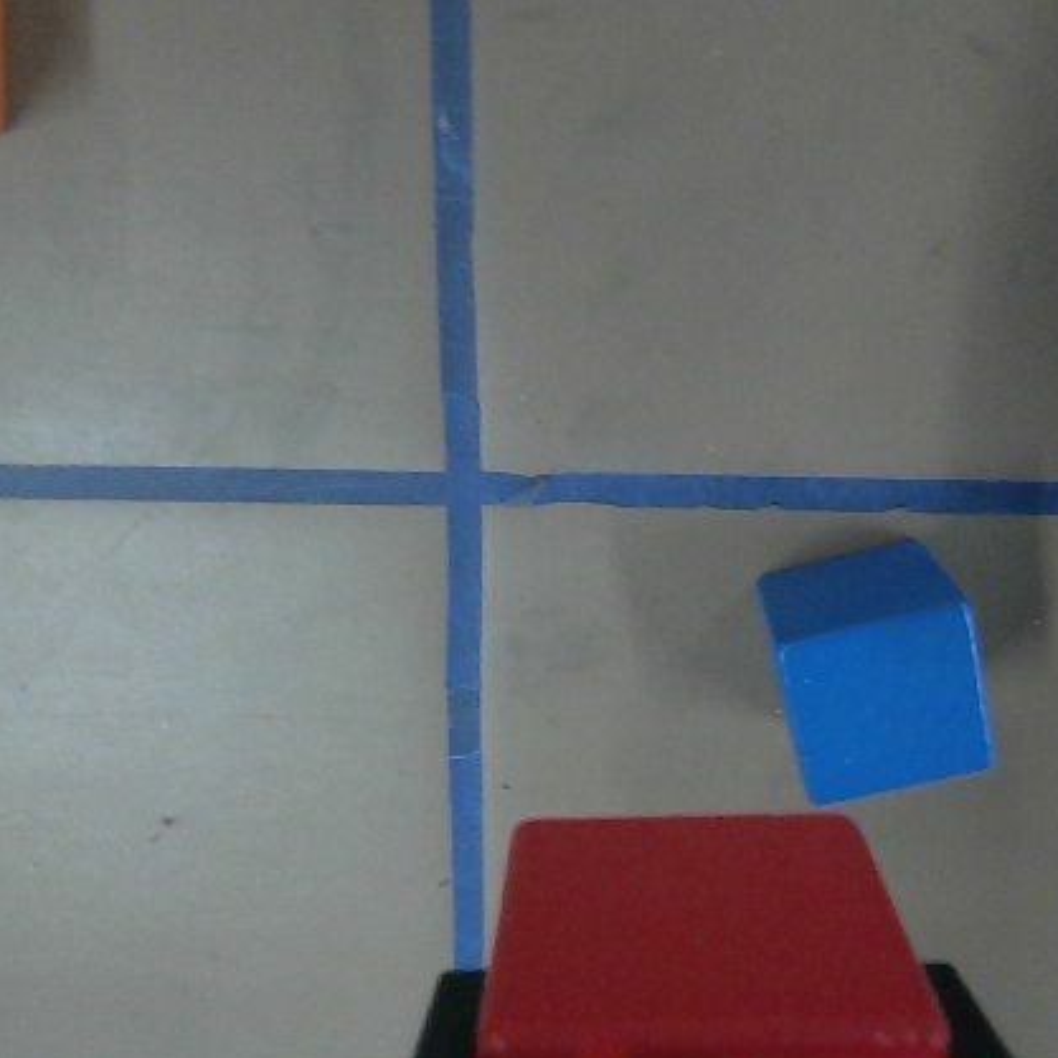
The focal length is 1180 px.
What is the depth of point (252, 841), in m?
0.370
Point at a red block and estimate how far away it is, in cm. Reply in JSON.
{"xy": [716, 1036], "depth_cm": 12.4}
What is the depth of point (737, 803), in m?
0.365
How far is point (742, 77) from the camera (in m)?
0.288
